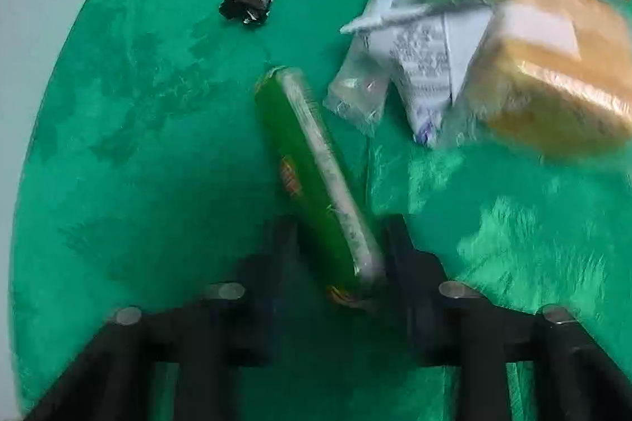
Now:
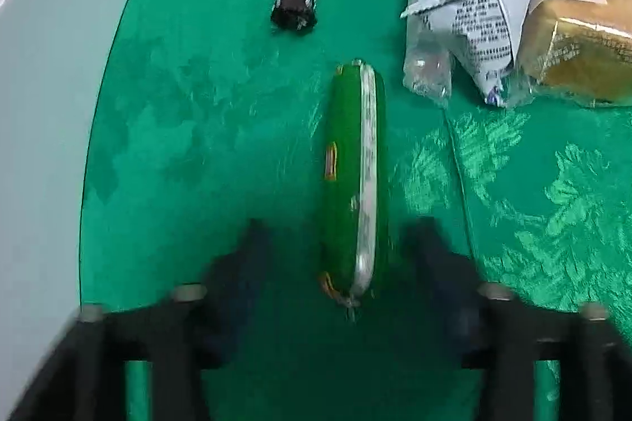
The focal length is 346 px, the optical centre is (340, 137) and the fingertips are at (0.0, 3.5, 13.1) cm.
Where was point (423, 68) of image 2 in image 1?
[352, 89]
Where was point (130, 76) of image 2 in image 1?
[89, 42]
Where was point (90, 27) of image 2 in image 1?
out of view
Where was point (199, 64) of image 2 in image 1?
[150, 42]
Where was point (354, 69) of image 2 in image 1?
[281, 76]
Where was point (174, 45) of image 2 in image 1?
[134, 18]
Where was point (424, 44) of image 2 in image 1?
[367, 62]
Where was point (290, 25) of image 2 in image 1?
[239, 17]
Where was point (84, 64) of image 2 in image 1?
[48, 24]
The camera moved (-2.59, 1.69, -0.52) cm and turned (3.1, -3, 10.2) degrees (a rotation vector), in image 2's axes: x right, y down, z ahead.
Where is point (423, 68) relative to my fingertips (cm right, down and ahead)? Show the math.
Match in image 1: (352, 89)
Lens distortion: small
With the camera's turn undone = (352, 89) rotated by (-3.1, 3, -10.2) degrees = (363, 105)
Parallax in x = 363 - 423 = -60 px
Pixels from centre = 363 - 340 = 23 px
Depth = (focal length × move right - pixels from centre × move ahead) / parallax = (346 × (-2.59) - 23 × (-0.52)) / (-60) = (-896.14 - (-11.96)) / (-60) = -884.18 / (-60) = 14.7 cm
Right of the camera ≈ 3.7 cm
Down from the camera ≈ -3.0 cm
Offset = (right, down, depth) - fingertips = (3.7, -3.0, 14.7) - (0.0, 3.5, 13.1) = (3.7, -6.5, 1.6) cm
Between the fingers? no
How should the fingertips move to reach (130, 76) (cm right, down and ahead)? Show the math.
Match in image 1: (89, 42)
Lens distortion: too large to triangulate
Estimated depth ≈ 19.4 cm
Right of the camera ≈ -13.7 cm
Down from the camera ≈ -4.0 cm
Offset = (right, down, depth) - fingertips = (-13.7, -4.0, 19.4) - (0.0, 3.5, 13.1) = (-13.7, -7.5, 6.3) cm
Between the fingers? no
